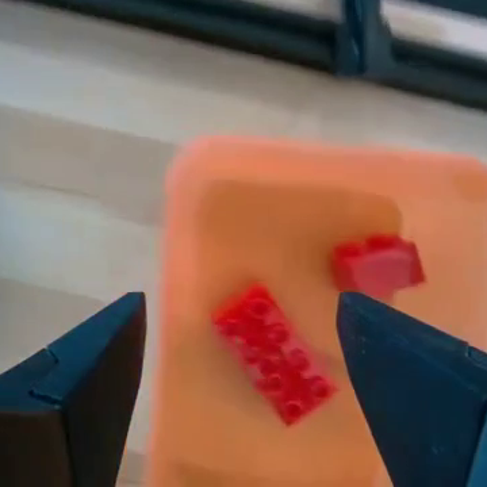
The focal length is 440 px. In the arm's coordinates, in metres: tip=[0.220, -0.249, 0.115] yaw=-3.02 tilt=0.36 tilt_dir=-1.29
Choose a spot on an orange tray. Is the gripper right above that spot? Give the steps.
Orange tray: at (202, 271)
Where the gripper would land: (245, 277)
Offset right in the picture ≈ -0.023 m
Offset up in the picture ≈ 0.003 m
Picture right, in the arm's axes = (cos(yaw), sin(yaw)) = (cos(-3.02), sin(-3.02)) = (-0.993, -0.121)
Picture up, in the arm's axes = (-sin(yaw), cos(yaw)) = (0.121, -0.993)
Move = offset right * picture right + offset up * picture up = -0.023 * (-0.993, -0.121) + 0.003 * (0.121, -0.993) = (0.023, 0.000) m
Target = tip + move = (0.220, -0.249) + (0.023, 0.000) = (0.243, -0.249) m
Length of the move = sqrt(0.023^2 + 0.000^2) = 0.023 m
Lined up (within 0.02 m)? 0.023 >= 0.02, so no
